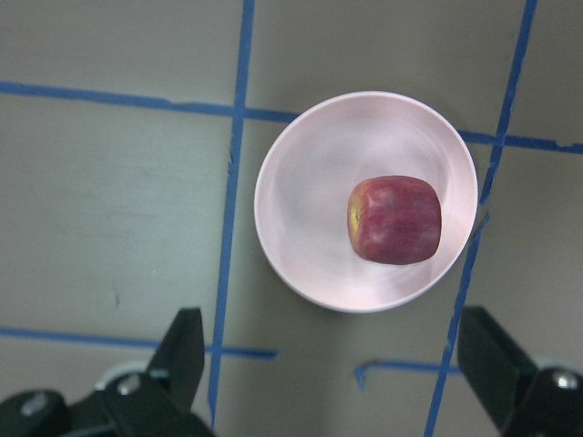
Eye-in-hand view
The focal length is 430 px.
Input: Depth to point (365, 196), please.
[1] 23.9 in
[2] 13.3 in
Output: 2
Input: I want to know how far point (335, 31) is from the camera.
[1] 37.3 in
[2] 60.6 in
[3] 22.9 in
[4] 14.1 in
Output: 4
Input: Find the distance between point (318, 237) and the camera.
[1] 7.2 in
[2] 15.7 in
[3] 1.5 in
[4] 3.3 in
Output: 2
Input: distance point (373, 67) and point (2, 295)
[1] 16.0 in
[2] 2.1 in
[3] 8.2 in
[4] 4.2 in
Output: 1
